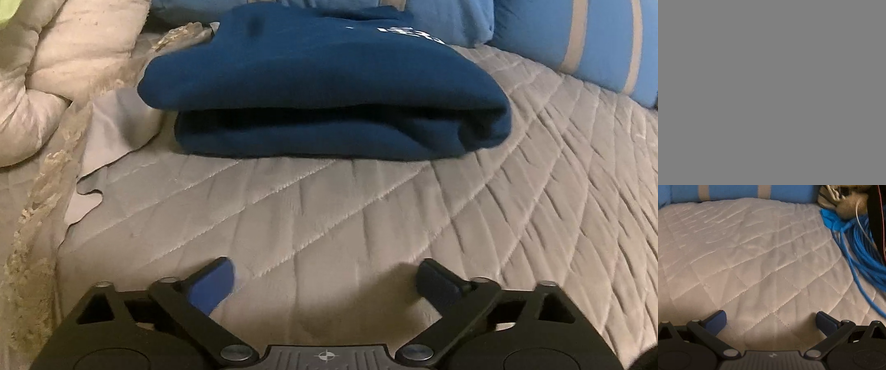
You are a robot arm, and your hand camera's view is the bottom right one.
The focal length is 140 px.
| farther from viewpoint the spot at pixel (781, 241) vs the spot at pixel (658, 319) | The spot at pixel (781, 241). |
| measured depth of the spot at pixel (821, 188) | 35.7 centimetres. |
| deeper object, the spot at pixel (835, 199) vs the spot at pixel (782, 202) | The spot at pixel (782, 202). |
